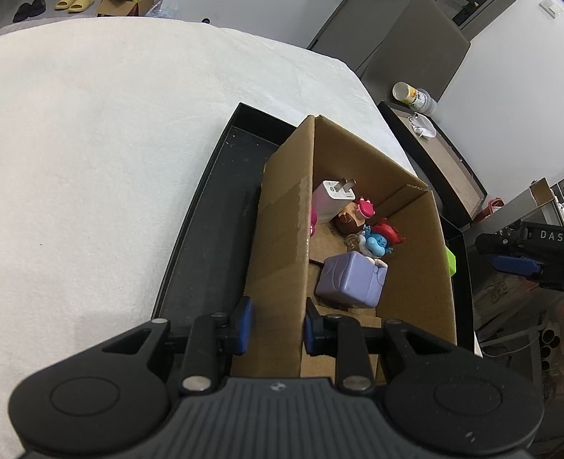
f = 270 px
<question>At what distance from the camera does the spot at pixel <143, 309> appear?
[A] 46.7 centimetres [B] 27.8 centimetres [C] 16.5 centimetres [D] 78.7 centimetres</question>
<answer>[C] 16.5 centimetres</answer>
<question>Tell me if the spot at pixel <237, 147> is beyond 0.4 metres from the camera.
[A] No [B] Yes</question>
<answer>[A] No</answer>
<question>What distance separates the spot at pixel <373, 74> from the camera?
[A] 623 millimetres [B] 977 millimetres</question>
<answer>[A] 623 millimetres</answer>
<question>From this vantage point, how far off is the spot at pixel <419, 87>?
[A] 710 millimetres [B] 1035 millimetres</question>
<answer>[A] 710 millimetres</answer>
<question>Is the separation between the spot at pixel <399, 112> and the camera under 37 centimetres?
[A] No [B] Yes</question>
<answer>[A] No</answer>
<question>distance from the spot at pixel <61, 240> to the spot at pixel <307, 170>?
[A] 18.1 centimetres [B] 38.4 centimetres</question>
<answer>[A] 18.1 centimetres</answer>
